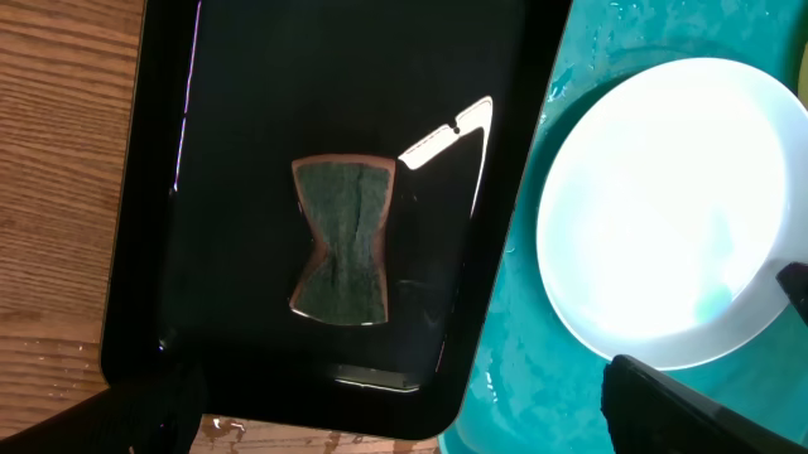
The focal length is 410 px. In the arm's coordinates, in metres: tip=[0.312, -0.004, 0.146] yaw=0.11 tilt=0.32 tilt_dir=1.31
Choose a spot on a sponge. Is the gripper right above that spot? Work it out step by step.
Sponge: at (344, 240)
Going straight down, the gripper lands at: (375, 253)
Error right in the picture ~ -0.016 m
Error up in the picture ~ 0.008 m
Picture right, in the arm's axes = (cos(yaw), sin(yaw)) = (cos(0.11), sin(0.11)) = (0.994, 0.110)
Picture up, in the arm's axes = (-sin(yaw), cos(yaw)) = (-0.110, 0.994)
Move = error right * picture right + error up * picture up = -0.016 * (0.994, 0.110) + 0.008 * (-0.110, 0.994) = (-0.017, 0.006) m
New position = tip + move = (0.312, -0.004) + (-0.017, 0.006) = (0.295, 0.002) m
Distance to move = sqrt((-0.017)**2 + 0.006**2) = 0.018 m
Lined up (within 0.02 m)? 0.018 < 0.02, so yes
